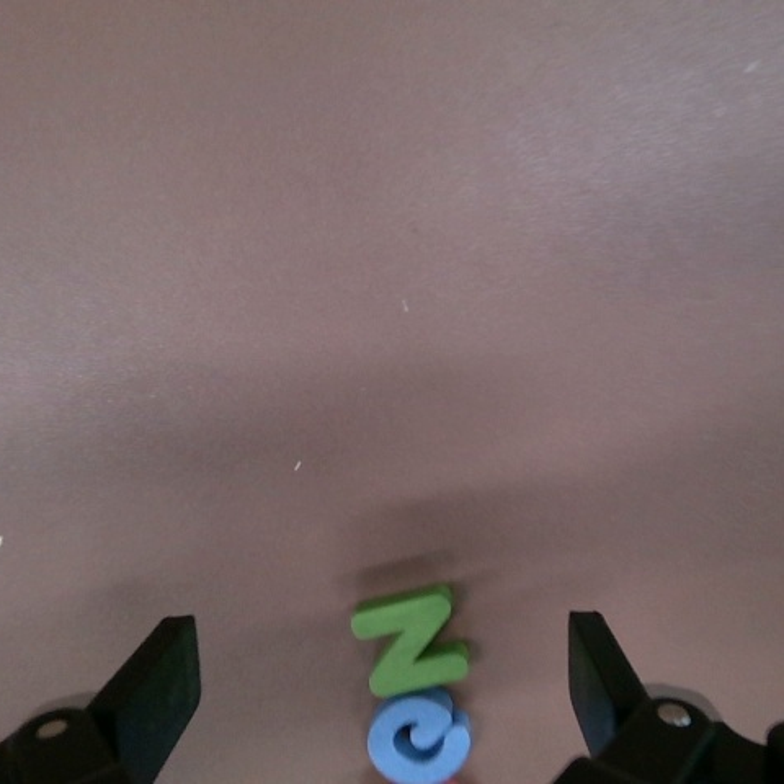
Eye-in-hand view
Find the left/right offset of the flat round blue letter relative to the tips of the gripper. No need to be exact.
Right by 9 mm.
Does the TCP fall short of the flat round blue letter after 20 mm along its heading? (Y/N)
Y.
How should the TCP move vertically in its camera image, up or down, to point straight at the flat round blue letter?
Down.
